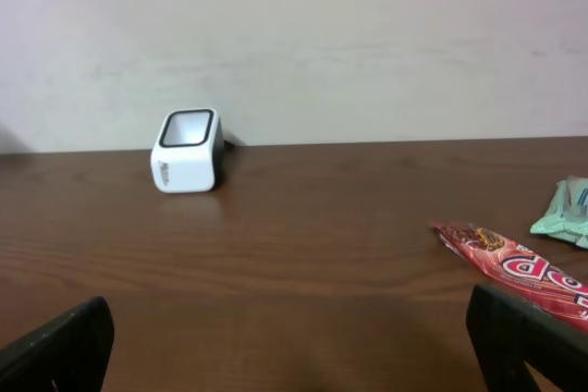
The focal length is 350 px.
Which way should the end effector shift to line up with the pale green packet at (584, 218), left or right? right
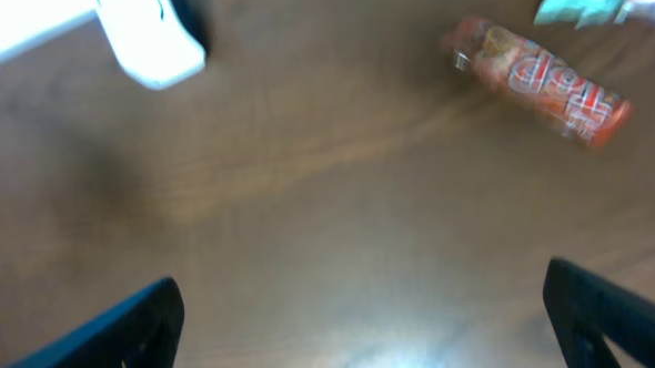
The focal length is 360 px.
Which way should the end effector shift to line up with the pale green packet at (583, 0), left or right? right
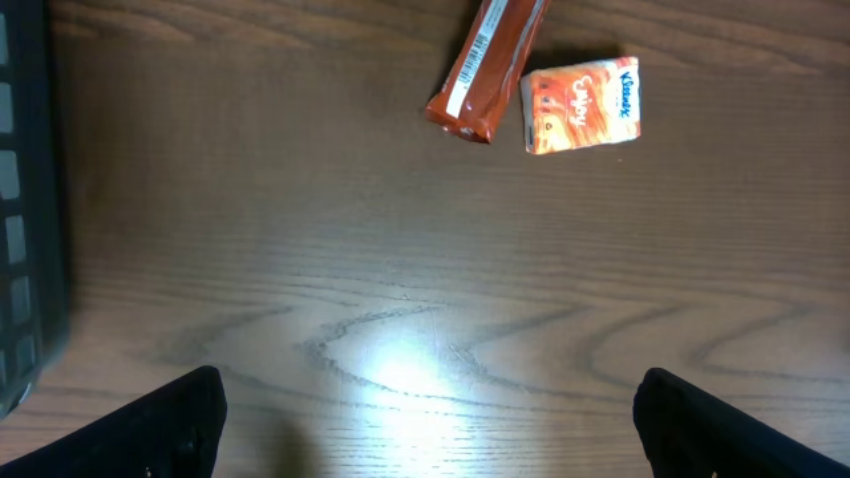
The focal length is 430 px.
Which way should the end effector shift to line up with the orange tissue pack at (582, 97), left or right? right
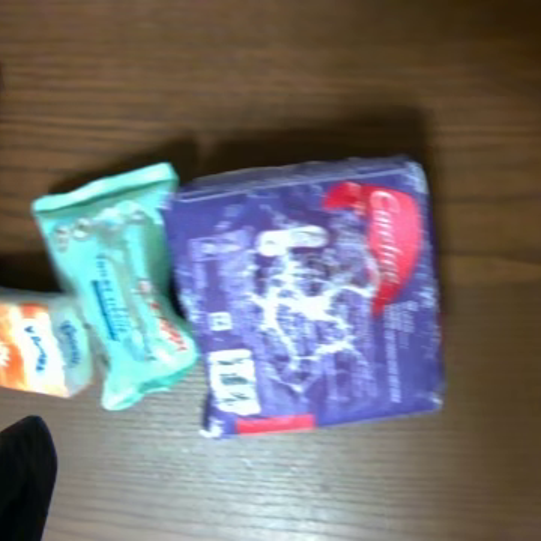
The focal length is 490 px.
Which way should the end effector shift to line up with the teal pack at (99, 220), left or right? left
